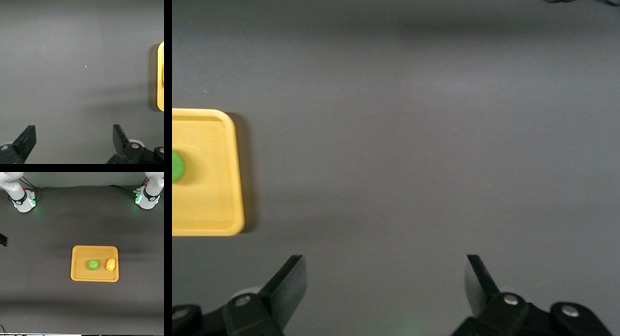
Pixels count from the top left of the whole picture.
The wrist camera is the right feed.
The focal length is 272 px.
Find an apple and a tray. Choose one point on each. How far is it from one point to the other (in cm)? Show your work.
Apple: pixel (177, 166), depth ≈ 55.6 cm
Tray: pixel (207, 175), depth ≈ 57.4 cm
Offset in the image plane ≈ 5.3 cm
Depth offset = 57.4 - 55.6 = 1.8 cm
Total distance = √(offset in the image plane² + depth offset²) = √(5.3² + 1.8²) = 5.6 cm
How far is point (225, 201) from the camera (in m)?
0.586
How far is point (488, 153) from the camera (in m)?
0.594
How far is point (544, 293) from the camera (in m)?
0.670
